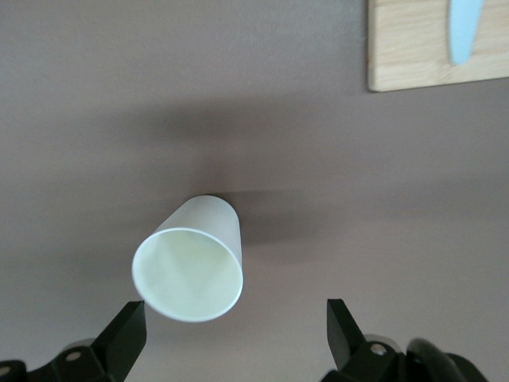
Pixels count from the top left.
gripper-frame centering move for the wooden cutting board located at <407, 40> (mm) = right by 115, up by 158
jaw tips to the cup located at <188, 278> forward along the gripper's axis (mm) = 76
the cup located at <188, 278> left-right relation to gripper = left
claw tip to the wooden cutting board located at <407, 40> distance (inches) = 8
